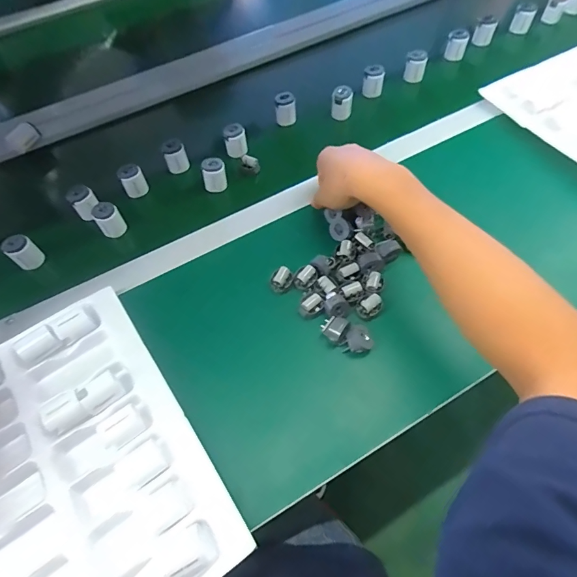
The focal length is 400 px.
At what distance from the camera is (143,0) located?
940 mm

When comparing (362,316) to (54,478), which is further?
(362,316)

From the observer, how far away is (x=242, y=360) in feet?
1.91

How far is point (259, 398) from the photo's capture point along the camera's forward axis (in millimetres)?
591

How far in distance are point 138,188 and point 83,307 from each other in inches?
8.05

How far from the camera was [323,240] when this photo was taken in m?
0.56

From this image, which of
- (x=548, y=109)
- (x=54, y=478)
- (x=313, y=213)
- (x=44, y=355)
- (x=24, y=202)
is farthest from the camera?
(x=24, y=202)

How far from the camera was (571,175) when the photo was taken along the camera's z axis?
54.2 centimetres

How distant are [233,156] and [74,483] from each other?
0.47 m

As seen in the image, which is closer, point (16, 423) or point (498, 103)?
point (16, 423)

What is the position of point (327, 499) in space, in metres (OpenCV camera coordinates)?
(0.051, 0.278, 0.530)

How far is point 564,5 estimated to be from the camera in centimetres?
74.3

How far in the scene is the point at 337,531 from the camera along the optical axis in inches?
19.49

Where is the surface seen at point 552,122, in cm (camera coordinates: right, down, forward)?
(38.3, -24.1, 58.4)

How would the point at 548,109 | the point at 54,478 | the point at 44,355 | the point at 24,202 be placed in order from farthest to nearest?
1. the point at 24,202
2. the point at 548,109
3. the point at 44,355
4. the point at 54,478

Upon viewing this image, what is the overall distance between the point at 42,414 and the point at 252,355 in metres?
0.27

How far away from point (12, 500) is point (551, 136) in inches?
30.53

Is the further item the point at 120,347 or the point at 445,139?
the point at 445,139

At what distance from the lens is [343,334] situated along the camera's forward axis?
432mm

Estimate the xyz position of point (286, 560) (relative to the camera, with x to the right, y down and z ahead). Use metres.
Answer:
(-0.002, 0.289, 0.427)

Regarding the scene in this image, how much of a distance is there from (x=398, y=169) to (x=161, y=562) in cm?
40.1

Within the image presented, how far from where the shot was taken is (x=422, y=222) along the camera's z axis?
37.9 cm

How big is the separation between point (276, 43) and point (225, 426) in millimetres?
714
